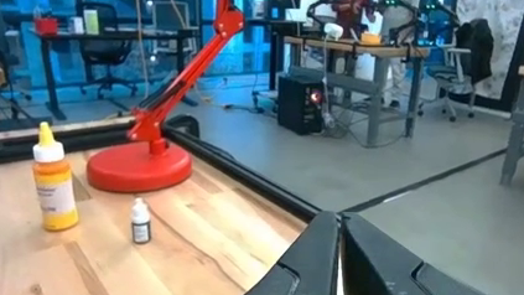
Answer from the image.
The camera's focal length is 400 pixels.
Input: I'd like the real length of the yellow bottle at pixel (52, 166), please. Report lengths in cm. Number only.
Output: 12.0
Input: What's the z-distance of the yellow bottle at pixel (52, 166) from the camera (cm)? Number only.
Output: 42.7
